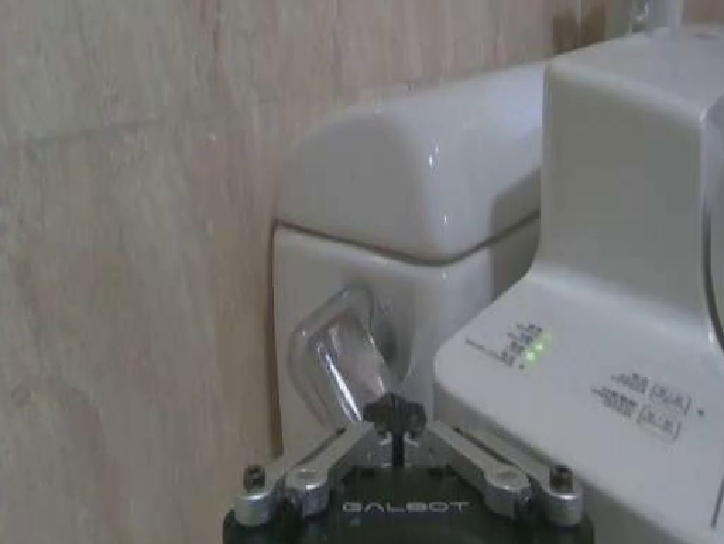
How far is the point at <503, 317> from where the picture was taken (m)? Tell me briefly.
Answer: I'd estimate 0.192 m.
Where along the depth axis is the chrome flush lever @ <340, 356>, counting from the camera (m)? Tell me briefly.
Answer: Maybe 0.224 m.
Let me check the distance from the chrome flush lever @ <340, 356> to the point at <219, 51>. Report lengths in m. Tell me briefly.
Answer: The distance is about 0.181 m.
